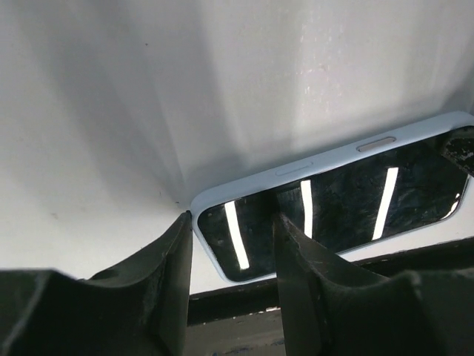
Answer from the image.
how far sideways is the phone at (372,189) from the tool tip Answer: 7.1 centimetres to the right
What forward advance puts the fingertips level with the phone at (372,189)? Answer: 0.8 centimetres
